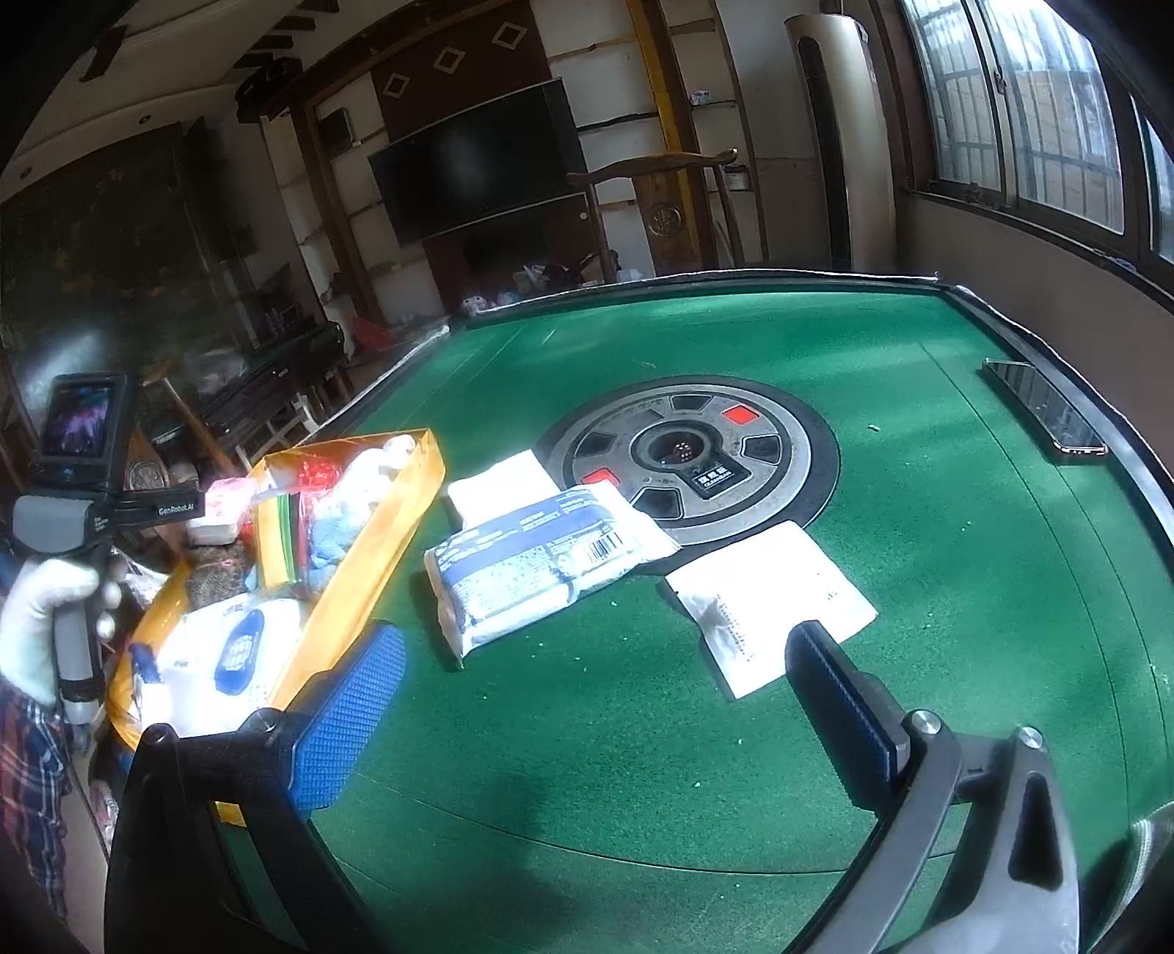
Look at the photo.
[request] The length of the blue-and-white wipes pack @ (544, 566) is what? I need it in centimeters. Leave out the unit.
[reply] 12.4
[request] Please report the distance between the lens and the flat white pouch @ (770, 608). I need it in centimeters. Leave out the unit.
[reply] 19.2
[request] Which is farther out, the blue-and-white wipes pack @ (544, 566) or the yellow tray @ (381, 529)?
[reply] yellow tray
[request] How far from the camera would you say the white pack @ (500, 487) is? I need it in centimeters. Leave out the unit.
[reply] 31.2
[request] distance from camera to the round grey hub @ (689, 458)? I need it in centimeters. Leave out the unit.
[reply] 30.1
